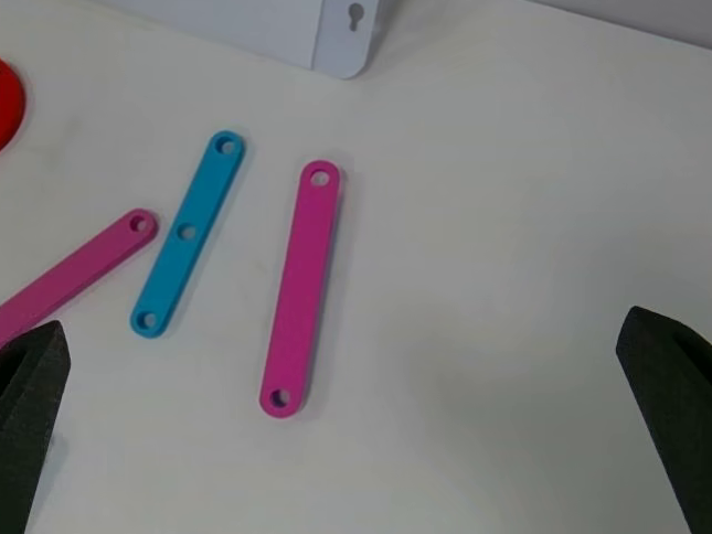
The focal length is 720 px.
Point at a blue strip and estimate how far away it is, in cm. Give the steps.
Position in the image: (163, 289)
Edges: (142, 335), (234, 133)
Apparent span = sqrt((234 - 142)^2 + (335 - 133)^2) = 222 px
True span: about 12.0 cm
Depth = focal length * true span / apparent span = 720 * 12.0 / 222 = 38.9 cm
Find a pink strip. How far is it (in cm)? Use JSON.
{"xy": [109, 248], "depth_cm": 38.2}
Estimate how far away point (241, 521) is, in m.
0.347
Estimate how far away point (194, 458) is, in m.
0.358
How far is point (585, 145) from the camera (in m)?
0.360
